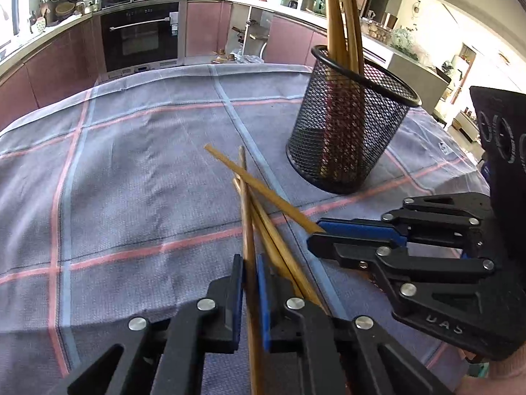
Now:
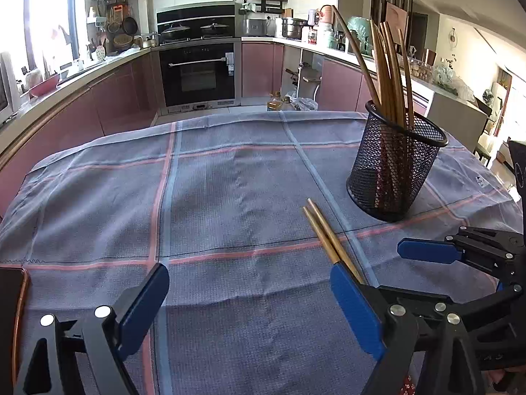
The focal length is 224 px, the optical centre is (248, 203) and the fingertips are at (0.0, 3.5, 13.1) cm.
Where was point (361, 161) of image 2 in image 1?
[305, 119]
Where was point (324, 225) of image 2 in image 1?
[256, 203]
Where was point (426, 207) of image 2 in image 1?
[386, 176]
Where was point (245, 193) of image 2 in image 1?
[155, 167]
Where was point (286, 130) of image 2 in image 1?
[216, 85]
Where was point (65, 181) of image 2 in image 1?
out of view
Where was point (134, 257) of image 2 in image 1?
[38, 264]
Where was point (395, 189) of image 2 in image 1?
[348, 154]
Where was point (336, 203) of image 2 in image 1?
[272, 173]
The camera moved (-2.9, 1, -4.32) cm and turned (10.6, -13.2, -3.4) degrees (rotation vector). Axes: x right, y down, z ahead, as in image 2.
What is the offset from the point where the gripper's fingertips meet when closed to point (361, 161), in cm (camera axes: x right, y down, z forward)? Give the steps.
In image 1: (305, 119)
Lens distortion: too large to triangulate
Estimated depth ≈ 19.6 cm
Right of the camera ≈ 11.1 cm
Down from the camera ≈ -4.1 cm
From the fingertips = (right, down, depth) − fingertips = (11.1, -4.1, 19.6) − (0.0, 3.5, 13.1) = (11.1, -7.6, 6.5) cm
Between the fingers? no
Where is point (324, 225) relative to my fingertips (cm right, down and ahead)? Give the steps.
In image 1: (256, 203)
Lens distortion: small
Without the rotation = (256, 203) rotated by (-10.6, 13.2, 3.4) degrees = (309, 248)
Shift in y = 248 − 225 = 23 px
Pixels from centre = 248 − 203 = 45 px
Depth = (focal length × move down − pixels from centre × move ahead) / shift = (224 × 1 − 45 × (-4.32)) / 23 = (224 − (-194.4)) / 23 = 418.4 / 23 = 18.2 cm
Right of the camera ≈ 6.5 cm
Down from the camera ≈ 1.8 cm
From the fingertips = (right, down, depth) − fingertips = (6.5, 1.8, 18.2) − (0.0, 3.5, 13.1) = (6.5, -1.7, 5.1) cm
Between the fingers? no
